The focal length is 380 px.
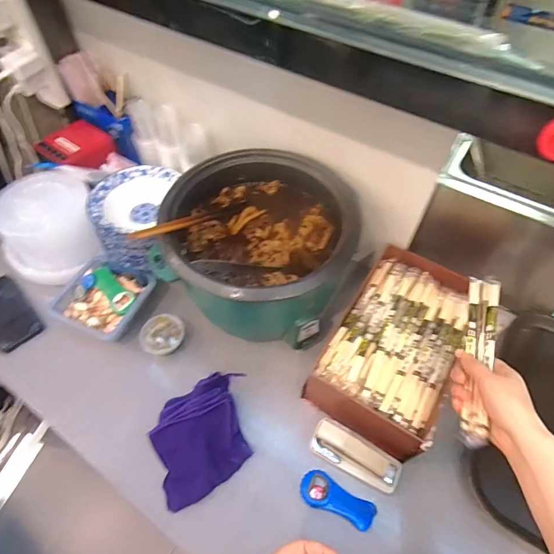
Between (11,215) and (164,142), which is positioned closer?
(11,215)

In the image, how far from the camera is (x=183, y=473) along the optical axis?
0.53 m

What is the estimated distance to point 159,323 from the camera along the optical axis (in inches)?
25.12

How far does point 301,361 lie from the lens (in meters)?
0.65

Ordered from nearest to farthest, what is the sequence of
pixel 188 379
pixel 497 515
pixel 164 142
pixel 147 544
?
pixel 497 515, pixel 188 379, pixel 164 142, pixel 147 544

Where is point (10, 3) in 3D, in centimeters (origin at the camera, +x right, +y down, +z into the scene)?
(-45.0, -46.2, 62.8)

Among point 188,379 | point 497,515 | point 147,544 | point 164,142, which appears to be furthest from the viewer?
point 147,544

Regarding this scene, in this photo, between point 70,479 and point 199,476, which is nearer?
point 199,476

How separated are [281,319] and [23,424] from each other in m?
1.15

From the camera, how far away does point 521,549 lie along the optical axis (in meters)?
0.49

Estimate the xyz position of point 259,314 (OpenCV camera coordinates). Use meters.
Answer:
(-0.027, 0.056, 0.573)

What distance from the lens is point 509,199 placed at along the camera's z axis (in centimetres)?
60.8

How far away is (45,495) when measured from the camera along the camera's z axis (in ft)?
4.04

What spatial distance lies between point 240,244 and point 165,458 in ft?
1.07

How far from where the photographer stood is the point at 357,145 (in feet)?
1.92

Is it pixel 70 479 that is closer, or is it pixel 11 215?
pixel 11 215

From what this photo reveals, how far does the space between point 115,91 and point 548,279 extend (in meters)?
0.91

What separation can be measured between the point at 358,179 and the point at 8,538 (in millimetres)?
1415

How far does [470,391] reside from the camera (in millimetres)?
448

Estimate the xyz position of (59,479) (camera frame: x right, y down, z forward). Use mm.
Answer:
(-705, 654, 1253)

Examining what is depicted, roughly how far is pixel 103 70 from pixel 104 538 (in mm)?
1294

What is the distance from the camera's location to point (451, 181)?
2.072ft

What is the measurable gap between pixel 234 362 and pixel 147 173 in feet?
1.25
